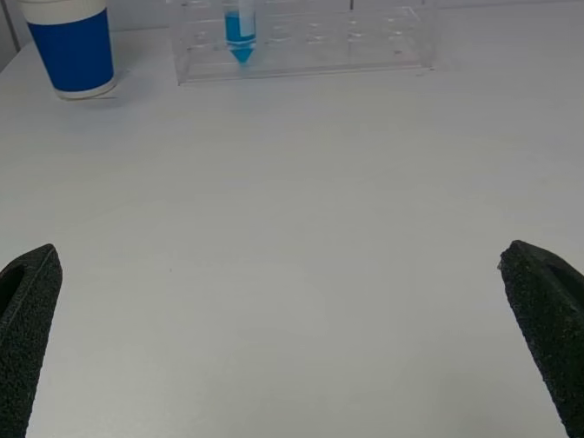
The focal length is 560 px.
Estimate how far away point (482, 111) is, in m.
0.440
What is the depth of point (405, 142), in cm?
41.4
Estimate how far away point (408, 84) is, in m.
0.488
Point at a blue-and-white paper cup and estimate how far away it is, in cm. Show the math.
Position in the image: (65, 16)
Endpoints: (35, 41), (109, 33)
Size in the image = sqrt((109 - 35)**2 + (41 - 33)**2) = 74 px
Actual size ~ 6.4 cm
Distance from the camera = focal length * actual size / size in the image = 560 * 6.4 / 74 = 48.4 cm
